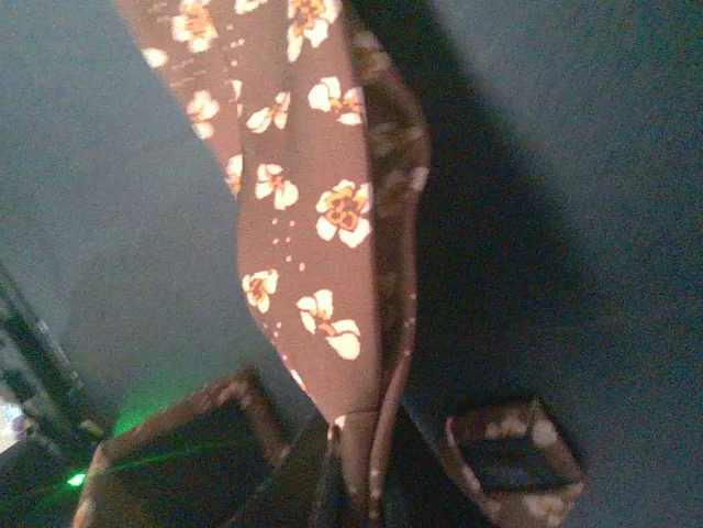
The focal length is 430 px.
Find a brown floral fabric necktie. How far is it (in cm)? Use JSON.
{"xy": [291, 92], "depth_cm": 7.5}
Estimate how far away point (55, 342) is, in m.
0.23
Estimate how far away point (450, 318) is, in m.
0.10
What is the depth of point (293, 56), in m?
0.07
